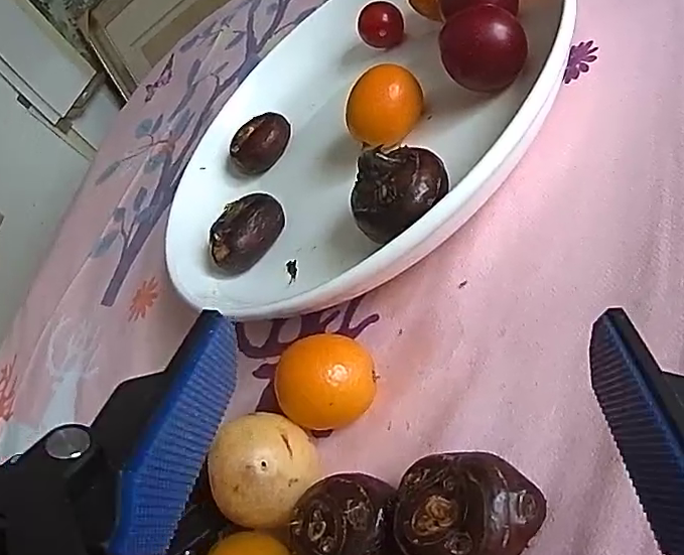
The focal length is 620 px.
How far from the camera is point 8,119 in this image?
135.4 centimetres

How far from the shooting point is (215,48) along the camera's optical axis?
61.1 centimetres

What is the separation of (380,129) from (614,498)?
0.191m

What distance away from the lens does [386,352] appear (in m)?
0.238

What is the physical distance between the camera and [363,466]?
216 mm

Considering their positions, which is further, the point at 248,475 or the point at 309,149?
the point at 309,149

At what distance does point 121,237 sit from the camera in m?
0.495

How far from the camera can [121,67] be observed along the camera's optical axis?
4.882 feet

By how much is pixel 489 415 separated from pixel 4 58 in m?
1.564

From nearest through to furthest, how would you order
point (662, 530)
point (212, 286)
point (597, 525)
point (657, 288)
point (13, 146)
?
point (662, 530) → point (597, 525) → point (657, 288) → point (212, 286) → point (13, 146)

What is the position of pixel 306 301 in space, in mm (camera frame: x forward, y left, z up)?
(225, 13, -9)

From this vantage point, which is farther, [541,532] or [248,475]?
[248,475]

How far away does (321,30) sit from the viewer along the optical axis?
1.282 feet

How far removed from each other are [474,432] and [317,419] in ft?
0.188

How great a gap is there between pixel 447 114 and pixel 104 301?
302 mm

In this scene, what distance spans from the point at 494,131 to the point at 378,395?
0.118 m

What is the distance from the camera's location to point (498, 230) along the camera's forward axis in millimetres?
231

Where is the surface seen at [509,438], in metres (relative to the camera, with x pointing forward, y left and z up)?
(0.183, -0.050, -0.051)

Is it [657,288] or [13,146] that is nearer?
[657,288]

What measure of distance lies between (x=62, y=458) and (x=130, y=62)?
1.581 metres

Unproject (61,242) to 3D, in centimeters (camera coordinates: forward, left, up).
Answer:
(58.6, 28.5, 2.5)

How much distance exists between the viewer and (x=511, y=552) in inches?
6.00

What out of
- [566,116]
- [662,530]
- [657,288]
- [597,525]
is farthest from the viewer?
[566,116]
